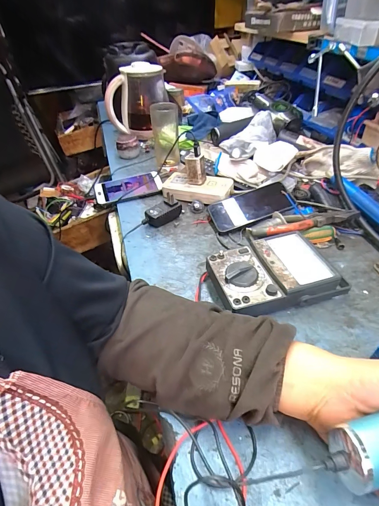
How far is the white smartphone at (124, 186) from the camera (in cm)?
68.0
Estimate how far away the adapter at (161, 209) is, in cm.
58.8
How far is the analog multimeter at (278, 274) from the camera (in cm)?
44.2
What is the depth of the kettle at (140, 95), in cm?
90.8
